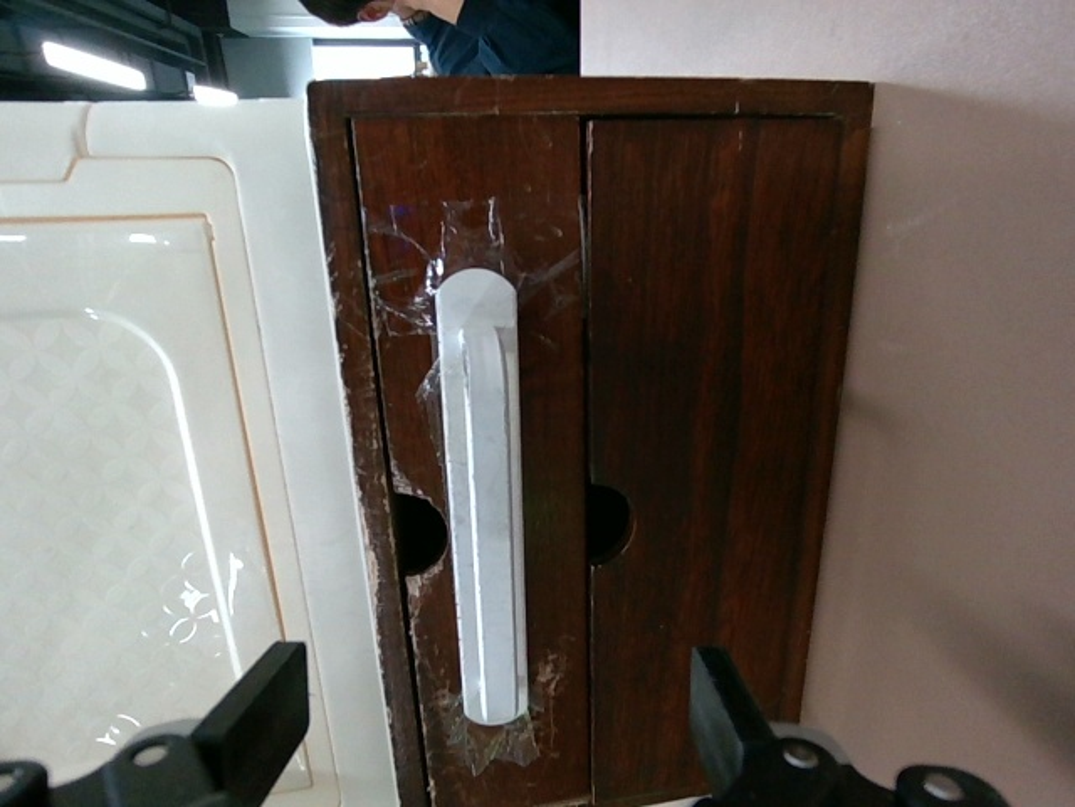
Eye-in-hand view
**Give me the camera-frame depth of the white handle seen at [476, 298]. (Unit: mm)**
That's 240 millimeters.

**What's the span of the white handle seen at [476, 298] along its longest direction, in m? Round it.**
It's about 0.18 meters long.

